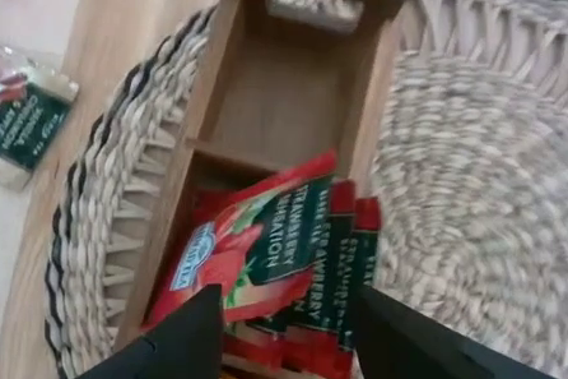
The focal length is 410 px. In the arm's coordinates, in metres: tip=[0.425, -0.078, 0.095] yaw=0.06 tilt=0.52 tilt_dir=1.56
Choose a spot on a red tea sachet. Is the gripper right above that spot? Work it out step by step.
Red tea sachet: at (248, 252)
Spot straight below the gripper: (279, 297)
Gap right in the picture ≈ -0.009 m
Gap up in the picture ≈ 0.016 m
Picture right, in the arm's axes = (cos(yaw), sin(yaw)) = (cos(0.06), sin(0.06)) = (0.998, 0.060)
Picture up, in the arm's axes = (-sin(yaw), cos(yaw)) = (-0.060, 0.998)
Move = gap right × picture right + gap up × picture up = -0.009 × (0.998, 0.060) + 0.016 × (-0.060, 0.998) = (-0.010, 0.015) m
Target = tip + move = (0.425, -0.078) + (-0.010, 0.015) = (0.415, -0.063) m
Length of the move = √((-0.010)² + 0.015²) = 0.018 m
Lined up (within 0.02 m)? 0.018 < 0.02, so yes
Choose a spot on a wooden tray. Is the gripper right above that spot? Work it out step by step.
Wooden tray: at (291, 88)
Spot straight below the gripper: (279, 297)
Gap right in the picture ≈ 0.014 m
Gap up in the picture ≈ 0.106 m
Picture right, in the arm's axes = (cos(yaw), sin(yaw)) = (cos(0.06), sin(0.06)) = (0.998, 0.060)
Picture up, in the arm's axes = (-sin(yaw), cos(yaw)) = (-0.060, 0.998)
Move = gap right × picture right + gap up × picture up = 0.014 × (0.998, 0.060) + 0.106 × (-0.060, 0.998) = (0.008, 0.107) m
Target = tip + move = (0.425, -0.078) + (0.008, 0.107) = (0.433, 0.029) m
Length of the move = √(0.008² + 0.107²) = 0.107 m
Lined up (within 0.02 m)? 0.107 ≥ 0.02, so no
